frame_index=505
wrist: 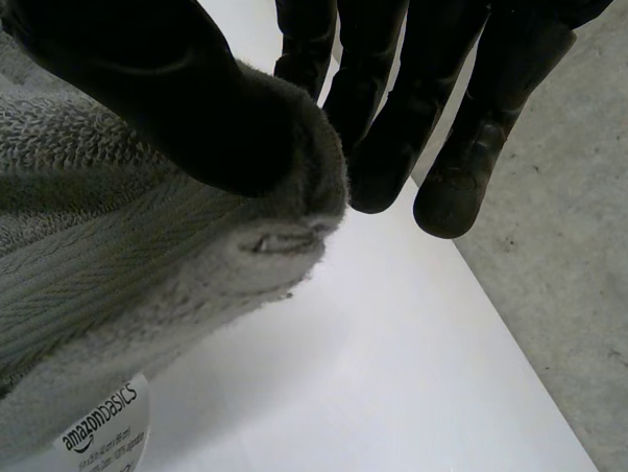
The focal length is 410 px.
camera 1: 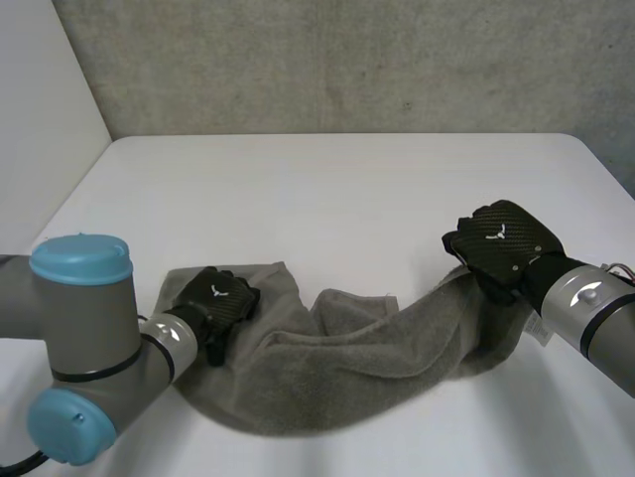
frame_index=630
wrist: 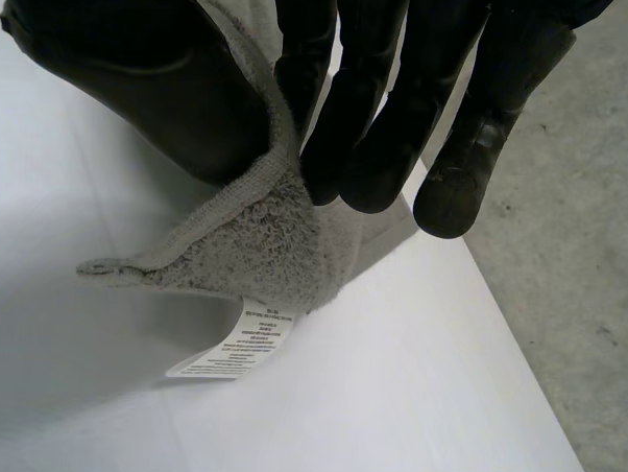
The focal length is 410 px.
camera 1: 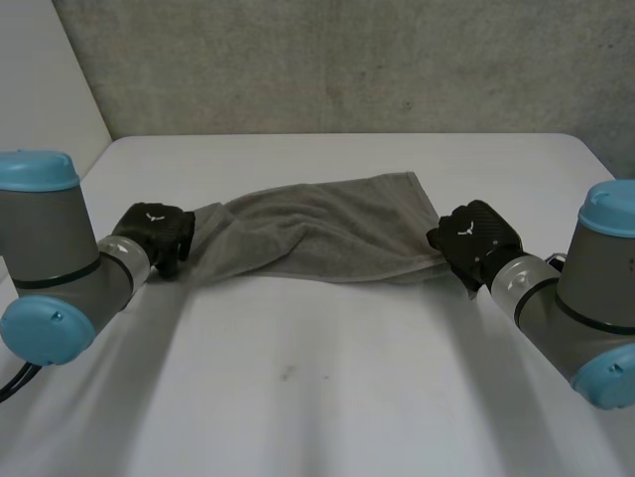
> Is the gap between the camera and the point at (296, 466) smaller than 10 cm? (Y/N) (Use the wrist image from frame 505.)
N
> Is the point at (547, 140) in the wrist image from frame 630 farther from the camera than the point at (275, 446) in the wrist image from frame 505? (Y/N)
Y
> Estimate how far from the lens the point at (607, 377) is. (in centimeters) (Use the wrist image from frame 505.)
57.1 cm
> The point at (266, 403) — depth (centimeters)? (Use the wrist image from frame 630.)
20.6 cm
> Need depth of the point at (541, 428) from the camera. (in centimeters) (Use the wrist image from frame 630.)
49.7 cm
